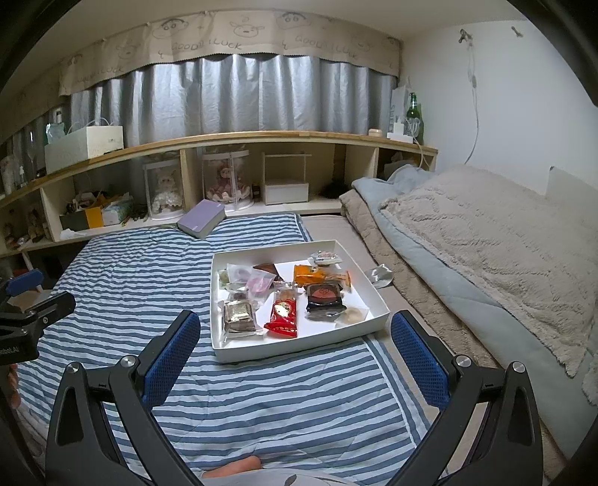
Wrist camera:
From the lens, the orange packet near x=318, y=275 is about 49.4 cm away.
In this image, the depth of the dark boxed snack near x=324, y=297 is roughly 42.8 cm.
The distance between the lens and the white tray near x=368, y=288 is 44.9 cm.
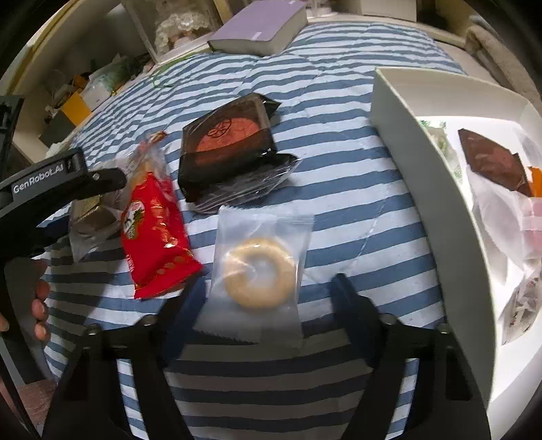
From the lens, the box near x=425, y=189 is about 9.2 cm away.
In this image, the depth of the point at x=323, y=59 is roughly 17.9 cm.
The distance between the lens and the point at x=286, y=366 is 9.2 cm.
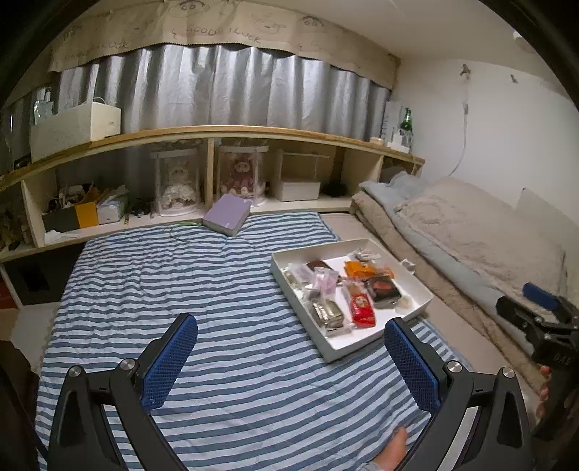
From the lens, the tray near x=423, y=291 is about 50.9 cm away.
In this image, the depth of the red packet near x=362, y=305 is roughly 46.2 cm.
The distance between the lens and the point at x=186, y=383 is 27.4 cm.
